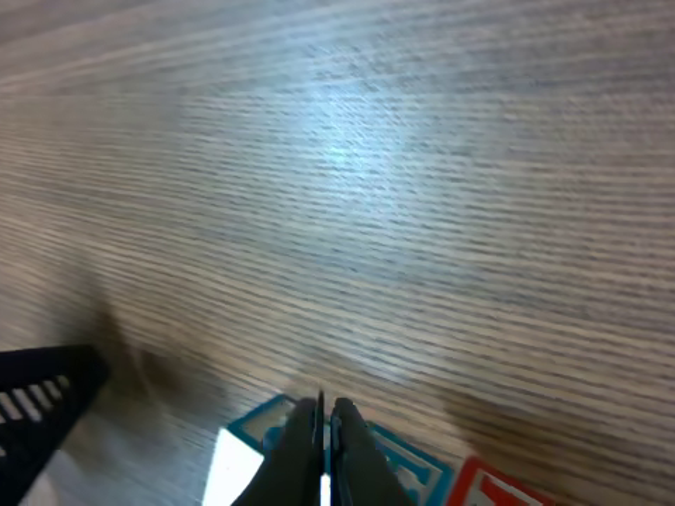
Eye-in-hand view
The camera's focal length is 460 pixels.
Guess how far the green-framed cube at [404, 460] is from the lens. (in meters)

Looks like 0.126 meters.

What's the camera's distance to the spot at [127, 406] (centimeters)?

That's 19.6 centimeters.

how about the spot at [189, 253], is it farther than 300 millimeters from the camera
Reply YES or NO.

NO

